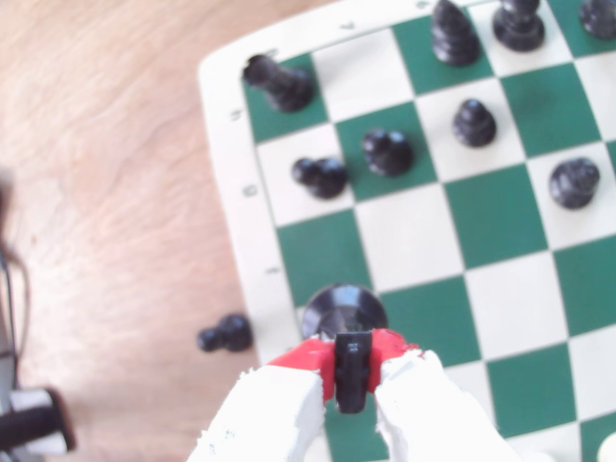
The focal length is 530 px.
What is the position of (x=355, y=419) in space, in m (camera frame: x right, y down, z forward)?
(0.020, 0.081, 0.214)

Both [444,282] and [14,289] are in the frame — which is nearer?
[444,282]

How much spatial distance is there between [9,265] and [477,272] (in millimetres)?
279

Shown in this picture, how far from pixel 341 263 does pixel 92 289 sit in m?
0.140

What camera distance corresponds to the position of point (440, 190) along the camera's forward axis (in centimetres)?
20.7

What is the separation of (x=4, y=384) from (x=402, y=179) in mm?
296

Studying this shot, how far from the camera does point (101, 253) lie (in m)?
0.264

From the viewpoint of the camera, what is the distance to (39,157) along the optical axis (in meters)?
0.286

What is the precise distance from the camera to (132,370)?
255 mm

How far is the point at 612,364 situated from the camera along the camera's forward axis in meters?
0.178

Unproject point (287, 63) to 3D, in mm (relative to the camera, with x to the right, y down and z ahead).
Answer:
(-10, -76, 231)

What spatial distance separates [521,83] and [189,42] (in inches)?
6.40

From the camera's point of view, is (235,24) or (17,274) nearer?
(235,24)

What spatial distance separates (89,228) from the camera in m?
0.268

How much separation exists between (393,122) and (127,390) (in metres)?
0.190

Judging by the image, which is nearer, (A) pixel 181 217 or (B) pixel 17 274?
(A) pixel 181 217

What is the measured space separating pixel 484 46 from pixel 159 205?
0.557ft

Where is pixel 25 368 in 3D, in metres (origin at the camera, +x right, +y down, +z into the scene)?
(-0.185, 0.089, 0.287)

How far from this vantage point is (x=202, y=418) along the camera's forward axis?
0.240 meters

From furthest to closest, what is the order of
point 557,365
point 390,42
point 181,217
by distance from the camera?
1. point 181,217
2. point 390,42
3. point 557,365

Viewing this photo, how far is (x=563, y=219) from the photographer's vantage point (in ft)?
0.622

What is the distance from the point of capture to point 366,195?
0.217 meters

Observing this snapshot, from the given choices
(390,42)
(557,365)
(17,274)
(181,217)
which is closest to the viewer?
(557,365)
